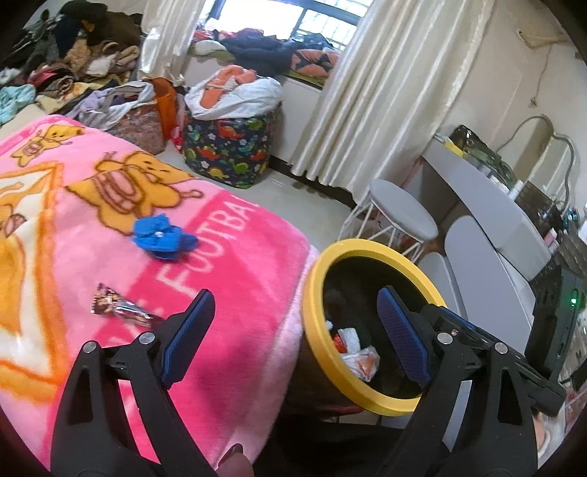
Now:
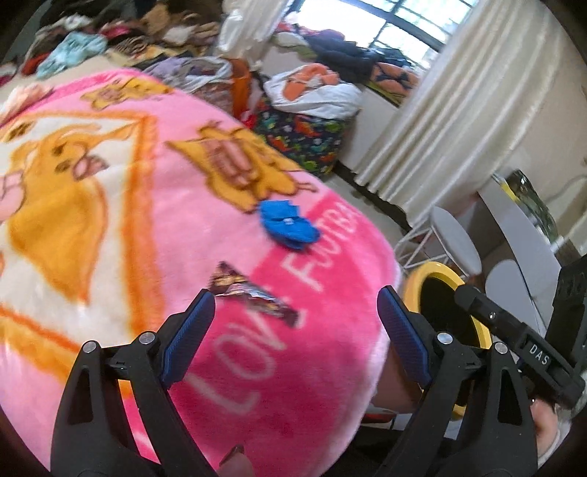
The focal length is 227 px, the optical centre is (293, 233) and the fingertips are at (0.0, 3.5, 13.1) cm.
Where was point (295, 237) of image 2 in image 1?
[159, 248]
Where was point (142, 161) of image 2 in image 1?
[48, 209]
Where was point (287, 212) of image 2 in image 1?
[158, 226]
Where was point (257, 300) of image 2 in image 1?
[126, 314]
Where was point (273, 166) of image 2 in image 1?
[159, 182]
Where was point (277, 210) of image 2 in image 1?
[148, 226]
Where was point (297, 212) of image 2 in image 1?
[169, 223]
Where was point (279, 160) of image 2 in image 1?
[167, 175]
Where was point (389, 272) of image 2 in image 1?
[290, 262]
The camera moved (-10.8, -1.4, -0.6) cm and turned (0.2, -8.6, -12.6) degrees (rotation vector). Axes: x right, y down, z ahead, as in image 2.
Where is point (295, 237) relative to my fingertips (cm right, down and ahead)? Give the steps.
Same point in image 1: (159, 248)
Lens distortion: too large to triangulate
Estimated depth ≈ 22.8 cm
Right of the camera = (x - centre x) × depth / focal length = (295 - 293) × 22.8 / 227 = 0.2 cm
Down from the camera = (y - centre y) × depth / focal length = (237 - 233) × 22.8 / 227 = 0.4 cm
From the fingertips = (right, down, depth) - fingertips = (0.2, 0.4, 22.8) - (0.0, 3.5, 13.1) = (0.2, -3.1, 9.7) cm
If I closed now, would that point be between the fingertips? no
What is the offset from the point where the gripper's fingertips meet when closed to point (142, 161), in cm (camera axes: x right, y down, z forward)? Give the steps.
Same point in image 1: (48, 209)
Lens distortion: too large to triangulate
Estimated depth ≈ 21.1 cm
Right of the camera ≈ -17.5 cm
Down from the camera ≈ -8.4 cm
From the fingertips = (right, down, depth) - fingertips = (-17.5, -8.4, 21.1) - (0.0, 3.5, 13.1) = (-17.5, -11.9, 8.0) cm
If I closed now, would that point be between the fingertips? no
